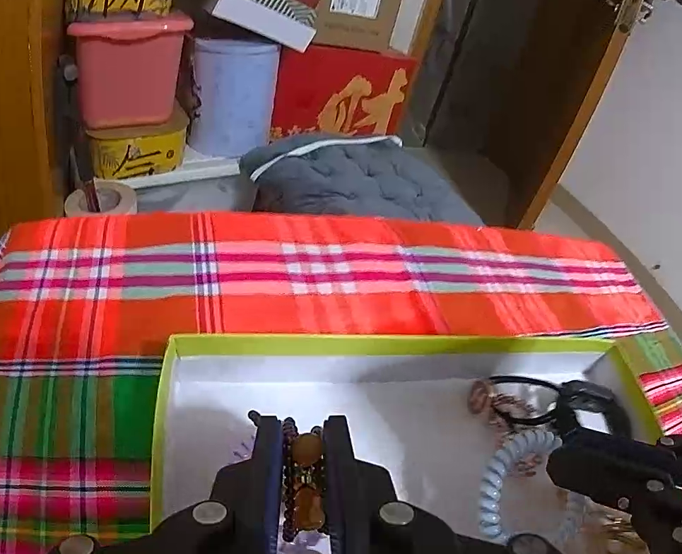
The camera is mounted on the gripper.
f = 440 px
Looking at the spot at x=642, y=273 and the spot at x=617, y=361, the one further back is the spot at x=642, y=273.
Looking at the spot at x=424, y=1 and the spot at x=103, y=164, the one further back is the spot at x=424, y=1.
Looking at the spot at x=518, y=403 and the spot at x=0, y=389, the one further back is the spot at x=518, y=403.
Along the camera's viewing axis, the spot at x=157, y=367 is 7.6 inches out.
The 3D distance between the spot at x=518, y=403 and the spot at x=617, y=361 comes to 3.9 inches.
